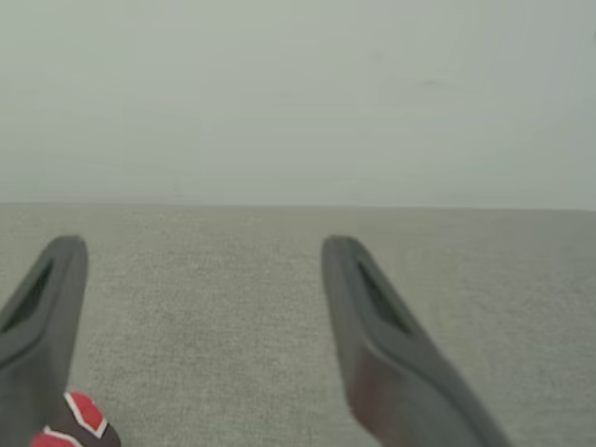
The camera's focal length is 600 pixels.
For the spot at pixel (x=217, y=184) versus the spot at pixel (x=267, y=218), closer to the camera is the spot at pixel (x=267, y=218).
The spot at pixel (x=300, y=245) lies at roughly 43.6 cm from the camera.
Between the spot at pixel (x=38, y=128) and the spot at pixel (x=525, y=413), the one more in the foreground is the spot at pixel (x=525, y=413).
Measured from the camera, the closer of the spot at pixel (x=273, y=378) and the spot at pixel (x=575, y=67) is the spot at pixel (x=273, y=378).
